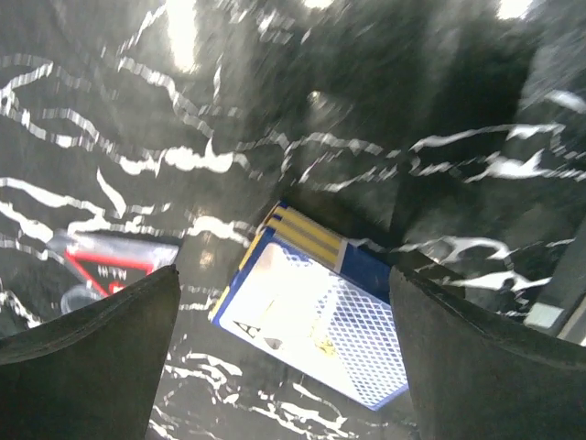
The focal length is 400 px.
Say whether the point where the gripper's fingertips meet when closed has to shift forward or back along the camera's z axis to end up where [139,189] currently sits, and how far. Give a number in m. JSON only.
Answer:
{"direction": "forward", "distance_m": 0.027}

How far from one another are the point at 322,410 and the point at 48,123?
210 mm

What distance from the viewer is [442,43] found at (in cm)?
11.5

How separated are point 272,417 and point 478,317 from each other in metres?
0.203

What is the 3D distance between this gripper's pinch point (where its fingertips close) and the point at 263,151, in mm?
45

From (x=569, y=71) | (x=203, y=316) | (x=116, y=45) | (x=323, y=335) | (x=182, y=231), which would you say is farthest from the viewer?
(x=203, y=316)

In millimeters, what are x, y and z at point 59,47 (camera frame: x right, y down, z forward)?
(-88, -65, 147)

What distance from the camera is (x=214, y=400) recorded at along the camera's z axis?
0.263 m

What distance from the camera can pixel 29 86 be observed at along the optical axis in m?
0.160

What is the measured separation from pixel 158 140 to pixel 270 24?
0.215 feet

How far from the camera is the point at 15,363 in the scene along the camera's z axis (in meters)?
0.060

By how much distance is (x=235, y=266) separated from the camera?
0.617 ft

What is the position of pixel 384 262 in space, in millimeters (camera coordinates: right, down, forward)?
(37, 18, 164)

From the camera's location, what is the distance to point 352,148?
140 millimetres

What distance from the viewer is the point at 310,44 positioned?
12.4 centimetres

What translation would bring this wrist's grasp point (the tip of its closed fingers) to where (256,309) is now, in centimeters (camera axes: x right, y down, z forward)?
(-0.5, 1.7, 1.1)

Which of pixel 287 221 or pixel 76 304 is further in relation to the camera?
pixel 76 304

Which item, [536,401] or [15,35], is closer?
[536,401]

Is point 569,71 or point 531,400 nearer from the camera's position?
point 531,400

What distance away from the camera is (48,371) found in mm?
67

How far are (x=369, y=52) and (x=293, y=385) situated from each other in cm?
18.5

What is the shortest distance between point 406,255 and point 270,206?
2.28 inches

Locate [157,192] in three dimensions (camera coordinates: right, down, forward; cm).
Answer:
(-6.0, -1.2, 17.5)

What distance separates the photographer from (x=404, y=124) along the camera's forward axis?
131 millimetres

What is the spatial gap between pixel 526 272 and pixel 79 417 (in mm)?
151

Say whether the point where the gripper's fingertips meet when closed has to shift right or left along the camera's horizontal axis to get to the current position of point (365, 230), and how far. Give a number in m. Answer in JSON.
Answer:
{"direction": "right", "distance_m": 0.038}

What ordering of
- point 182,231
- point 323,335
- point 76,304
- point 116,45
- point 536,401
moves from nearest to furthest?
point 536,401 → point 116,45 → point 323,335 → point 182,231 → point 76,304
